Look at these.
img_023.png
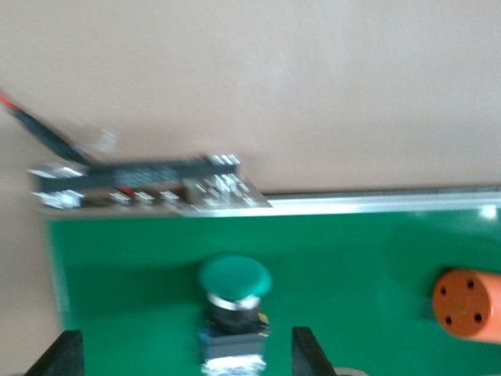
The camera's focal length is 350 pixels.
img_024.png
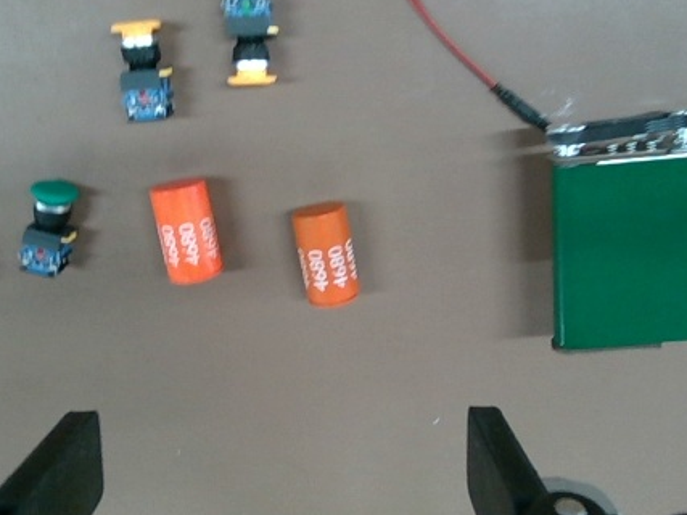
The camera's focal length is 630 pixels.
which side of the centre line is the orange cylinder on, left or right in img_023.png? right
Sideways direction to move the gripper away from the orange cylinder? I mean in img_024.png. right
